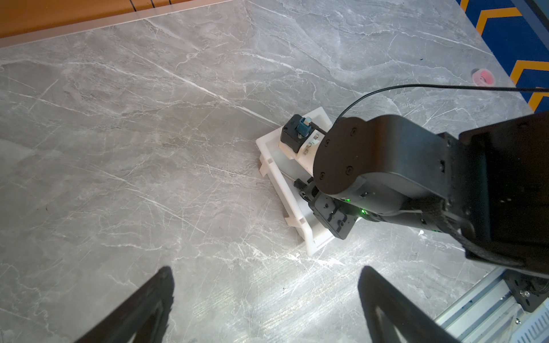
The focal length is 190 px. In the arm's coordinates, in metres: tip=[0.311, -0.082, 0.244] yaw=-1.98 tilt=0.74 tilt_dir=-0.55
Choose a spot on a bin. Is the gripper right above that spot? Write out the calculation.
Bin: at (274, 173)
Where the gripper would land: (248, 241)
Error right in the picture ~ 0.032 m
Error up in the picture ~ 0.089 m
Picture right, in the arm's axes = (cos(yaw), sin(yaw)) = (cos(-1.98), sin(-1.98)) = (-0.398, -0.917)
Picture up, in the arm's axes = (-sin(yaw), cos(yaw)) = (0.917, -0.398)
Move = error right * picture right + error up * picture up = 0.032 * (-0.398, -0.917) + 0.089 * (0.917, -0.398) = (0.069, -0.065) m
New position = tip + move = (0.311, -0.082) + (0.069, -0.065) = (0.380, -0.147) m
Distance to move = sqrt(0.069**2 + (-0.065)**2) = 0.095 m
Lined up (within 0.02 m)? 0.095 >= 0.02, so no
